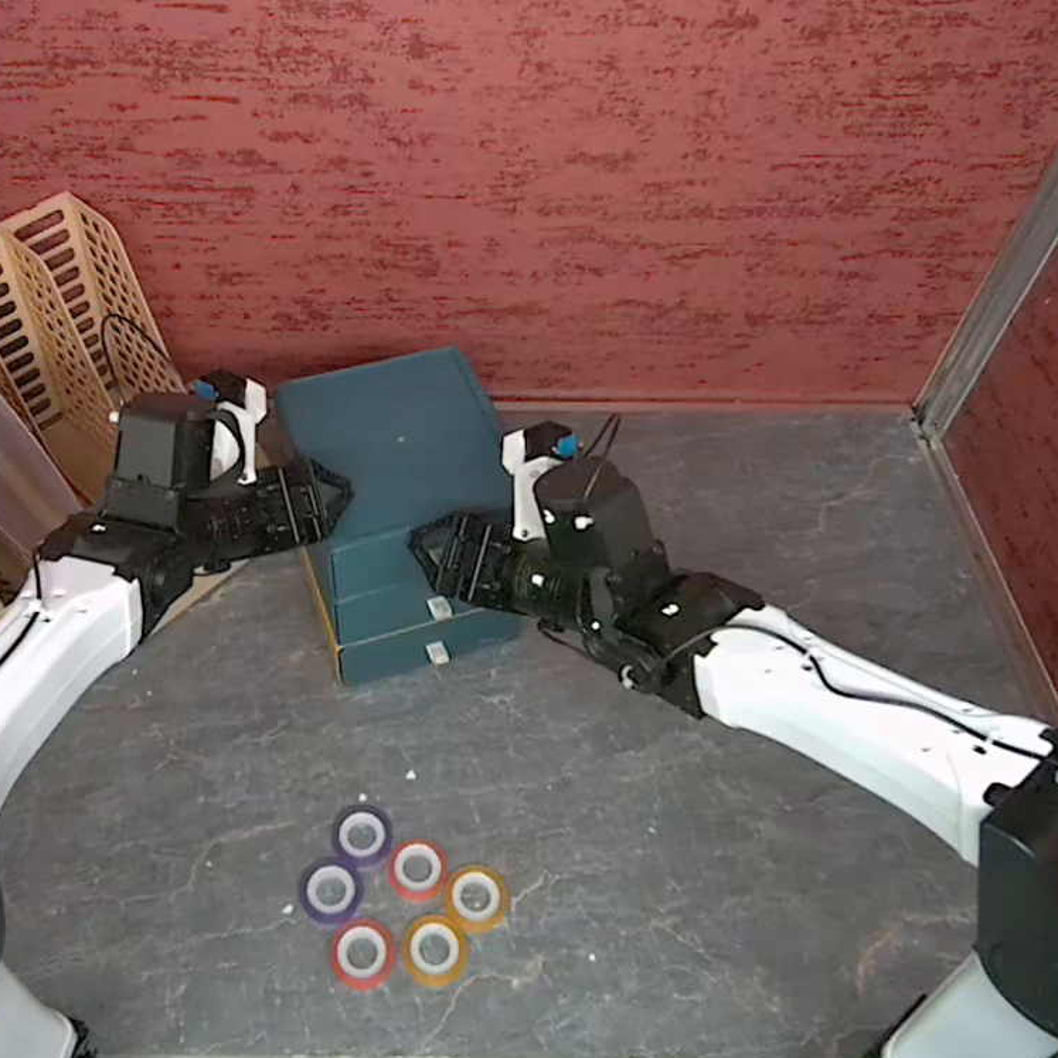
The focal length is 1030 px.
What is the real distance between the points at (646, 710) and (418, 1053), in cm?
37.0
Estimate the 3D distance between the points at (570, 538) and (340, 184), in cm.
55.2
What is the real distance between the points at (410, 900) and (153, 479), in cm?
43.9
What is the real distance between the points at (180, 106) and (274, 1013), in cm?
80.2
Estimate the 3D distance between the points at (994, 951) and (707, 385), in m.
0.852
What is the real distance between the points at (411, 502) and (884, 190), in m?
0.612
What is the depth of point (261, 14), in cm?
90.1
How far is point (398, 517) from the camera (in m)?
0.837
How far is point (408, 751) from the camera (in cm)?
95.7
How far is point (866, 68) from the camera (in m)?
0.946
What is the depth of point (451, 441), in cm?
90.2
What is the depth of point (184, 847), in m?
0.893
